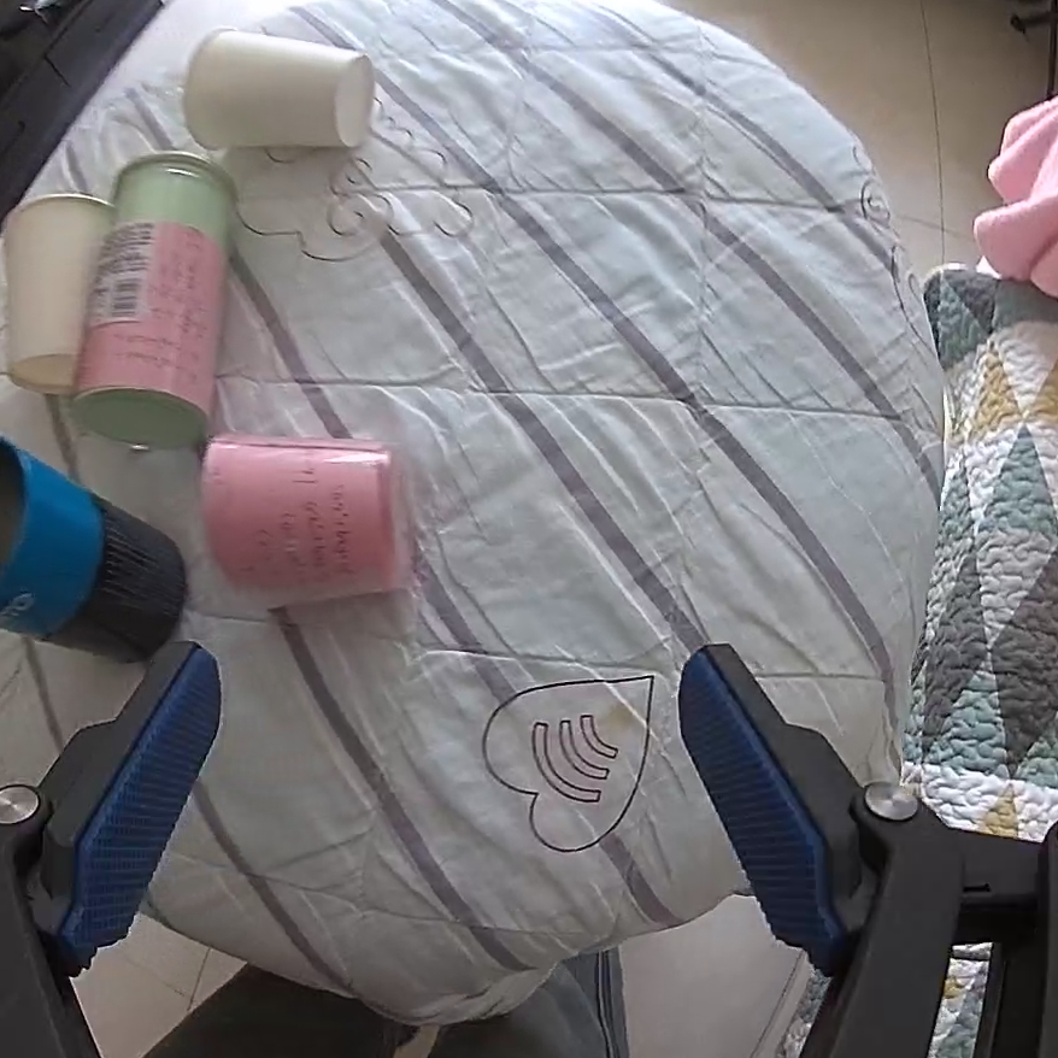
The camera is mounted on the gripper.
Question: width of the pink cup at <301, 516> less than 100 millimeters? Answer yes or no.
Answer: Yes.

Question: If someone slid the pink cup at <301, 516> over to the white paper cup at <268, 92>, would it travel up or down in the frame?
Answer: up

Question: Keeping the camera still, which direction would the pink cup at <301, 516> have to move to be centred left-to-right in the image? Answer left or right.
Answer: right

